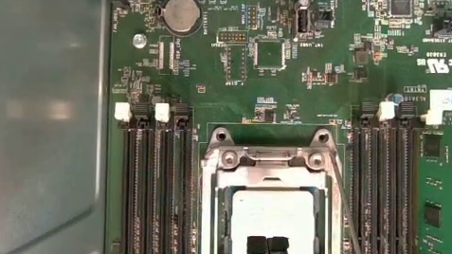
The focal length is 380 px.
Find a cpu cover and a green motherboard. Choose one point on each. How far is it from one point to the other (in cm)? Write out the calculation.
Cpu cover: pixel (268, 157), depth ≈ 20.0 cm
Green motherboard: pixel (258, 75), depth ≈ 20.9 cm
Gap in the image plane ≈ 4.5 cm
Depth gap = 20.9 - 20.0 = 0.9 cm
Total distance = √(gap in the image plane² + depth gap²) = √(4.5² + 0.9²) = 4.6 cm
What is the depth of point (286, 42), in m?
0.210
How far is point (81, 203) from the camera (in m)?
0.179
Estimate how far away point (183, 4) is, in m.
0.204
